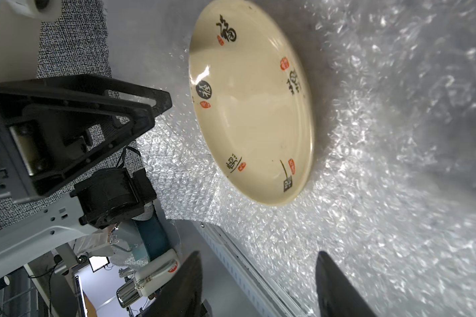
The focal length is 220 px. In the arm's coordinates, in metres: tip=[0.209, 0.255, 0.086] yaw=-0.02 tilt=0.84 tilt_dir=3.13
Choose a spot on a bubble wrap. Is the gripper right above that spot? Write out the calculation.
Bubble wrap: at (398, 187)
Going straight down, the gripper lands at: (353, 185)
Gap right in the image ≈ 0.023 m
Gap up in the image ≈ 0.012 m
Image right, in the arm's axes = (cos(yaw), sin(yaw)) = (cos(-0.02), sin(-0.02)) = (1.000, -0.020)
Image up, in the arm's axes = (-sin(yaw), cos(yaw)) = (0.020, 1.000)
Move = gap right * image right + gap up * image up = 0.023 * (1.000, -0.020) + 0.012 * (0.020, 1.000) = (0.023, 0.012) m
Target = tip + move = (0.209, 0.255) + (0.023, 0.012) = (0.232, 0.267) m
Distance to move = sqrt(0.023^2 + 0.012^2) = 0.026 m
Lined up (within 0.02 m)? 0.026 >= 0.02, so no
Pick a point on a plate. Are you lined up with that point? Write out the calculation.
Plate: at (253, 101)
Going straight down, the gripper lands at: (353, 185)
Gap right in the image ≈ -0.090 m
Gap up in the image ≈ 0.031 m
Image right, in the arm's axes = (cos(yaw), sin(yaw)) = (cos(-0.02), sin(-0.02)) = (1.000, -0.020)
Image up, in the arm's axes = (-sin(yaw), cos(yaw)) = (0.020, 1.000)
Move = gap right * image right + gap up * image up = -0.090 * (1.000, -0.020) + 0.031 * (0.020, 1.000) = (-0.089, 0.033) m
Target = tip + move = (0.209, 0.255) + (-0.089, 0.033) = (0.120, 0.288) m
Distance to move = sqrt((-0.089)^2 + 0.033^2) = 0.095 m
Lined up (within 0.02 m)? 0.095 >= 0.02, so no
